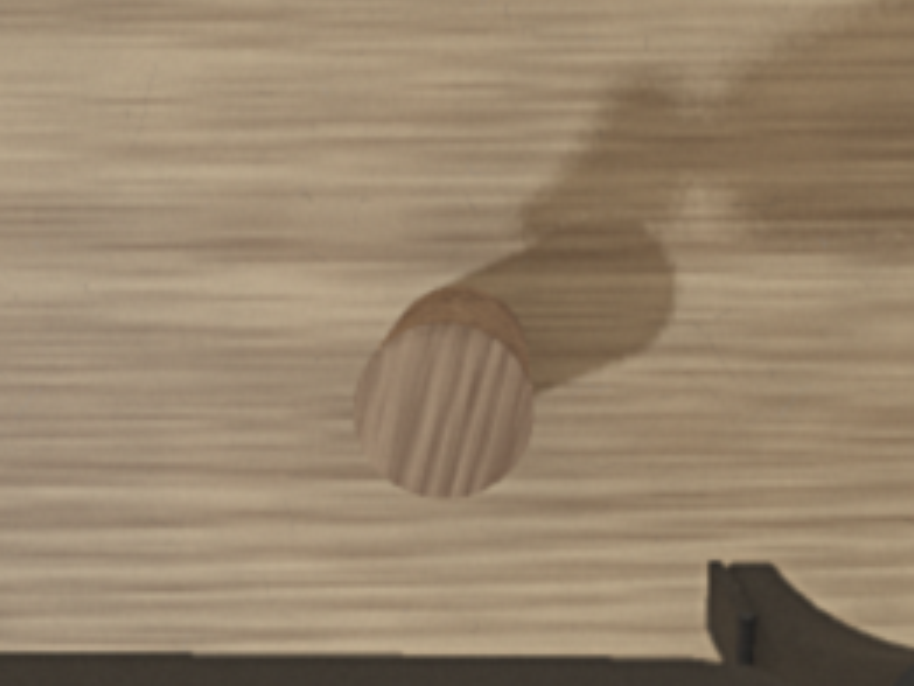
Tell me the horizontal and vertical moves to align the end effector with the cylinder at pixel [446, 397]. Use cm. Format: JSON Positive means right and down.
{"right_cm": 1.2, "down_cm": -0.9}
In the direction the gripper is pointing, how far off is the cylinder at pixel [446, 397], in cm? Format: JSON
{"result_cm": 8.0}
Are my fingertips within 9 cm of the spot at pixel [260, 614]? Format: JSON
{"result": false}
